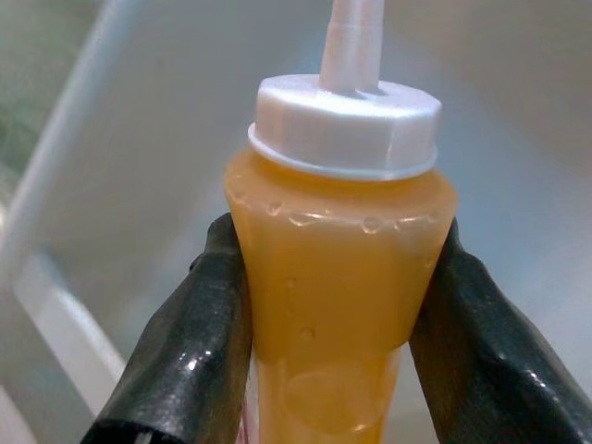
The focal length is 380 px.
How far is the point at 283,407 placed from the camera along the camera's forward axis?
0.273 feet

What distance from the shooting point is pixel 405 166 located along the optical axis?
0.06 metres

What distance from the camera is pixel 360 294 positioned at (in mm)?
64

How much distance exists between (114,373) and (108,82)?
0.331 feet

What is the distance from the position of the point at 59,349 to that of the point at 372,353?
12.9 centimetres

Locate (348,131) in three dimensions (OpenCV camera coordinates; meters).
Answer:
(0.008, -0.013, 0.056)

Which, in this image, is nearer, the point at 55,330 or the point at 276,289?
the point at 276,289

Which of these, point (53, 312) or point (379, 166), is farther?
point (53, 312)

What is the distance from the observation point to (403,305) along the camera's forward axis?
6.9 cm

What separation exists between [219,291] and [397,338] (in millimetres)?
37

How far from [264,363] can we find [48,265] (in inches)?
4.47

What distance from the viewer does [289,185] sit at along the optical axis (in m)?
0.06

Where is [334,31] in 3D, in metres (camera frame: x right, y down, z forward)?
(0.006, -0.030, 0.059)

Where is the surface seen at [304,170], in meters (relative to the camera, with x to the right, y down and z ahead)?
(0.002, -0.008, 0.060)

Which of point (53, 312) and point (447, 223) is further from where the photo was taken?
point (53, 312)

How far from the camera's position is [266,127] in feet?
0.20

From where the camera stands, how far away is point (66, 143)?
131 millimetres

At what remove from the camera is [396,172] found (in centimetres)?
6.0

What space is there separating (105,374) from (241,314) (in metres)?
0.10

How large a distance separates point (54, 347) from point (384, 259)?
143 millimetres

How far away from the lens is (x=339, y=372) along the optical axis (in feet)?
0.25
